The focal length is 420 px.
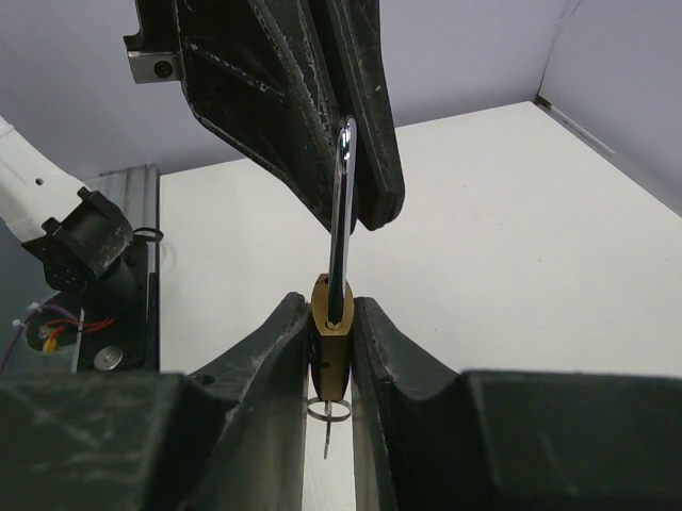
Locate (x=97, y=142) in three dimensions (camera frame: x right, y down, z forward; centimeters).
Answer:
(-38.2, -17.5, 65.8)

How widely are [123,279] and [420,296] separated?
1.119ft

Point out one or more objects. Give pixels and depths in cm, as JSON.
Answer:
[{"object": "brass padlock", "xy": [333, 335], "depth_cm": 10.2}]

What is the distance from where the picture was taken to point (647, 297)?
478 mm

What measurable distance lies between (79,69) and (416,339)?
58.1cm

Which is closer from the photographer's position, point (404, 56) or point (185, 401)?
point (185, 401)

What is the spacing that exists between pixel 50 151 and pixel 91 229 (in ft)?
1.15

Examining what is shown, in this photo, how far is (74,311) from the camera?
1.641 feet

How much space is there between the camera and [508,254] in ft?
1.75

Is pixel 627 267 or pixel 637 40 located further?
pixel 637 40

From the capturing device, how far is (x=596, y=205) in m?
0.59

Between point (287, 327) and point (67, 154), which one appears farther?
point (67, 154)

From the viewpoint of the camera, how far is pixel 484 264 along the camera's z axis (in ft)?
1.72

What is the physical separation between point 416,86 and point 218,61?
68.8cm

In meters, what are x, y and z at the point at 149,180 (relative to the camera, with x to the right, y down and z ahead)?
(-0.305, -0.116, 0.674)

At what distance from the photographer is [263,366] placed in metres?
0.08

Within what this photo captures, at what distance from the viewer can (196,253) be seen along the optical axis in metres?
0.56

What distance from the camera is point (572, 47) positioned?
719 mm
